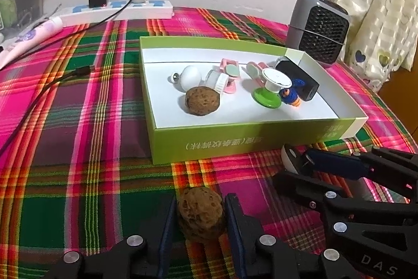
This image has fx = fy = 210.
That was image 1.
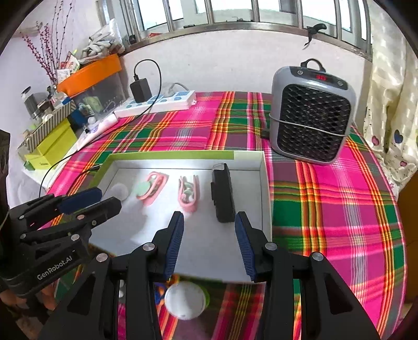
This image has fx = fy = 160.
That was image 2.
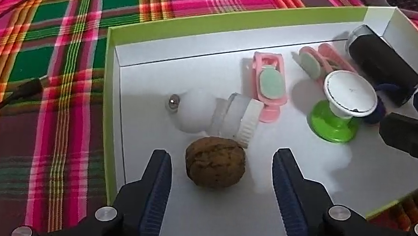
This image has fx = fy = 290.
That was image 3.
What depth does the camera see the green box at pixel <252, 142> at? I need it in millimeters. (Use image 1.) 156
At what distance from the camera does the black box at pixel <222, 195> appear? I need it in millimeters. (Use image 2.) 164
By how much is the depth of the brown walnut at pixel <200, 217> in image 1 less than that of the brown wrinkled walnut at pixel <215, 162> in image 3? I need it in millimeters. 28
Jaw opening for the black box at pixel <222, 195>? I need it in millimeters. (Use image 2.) 23
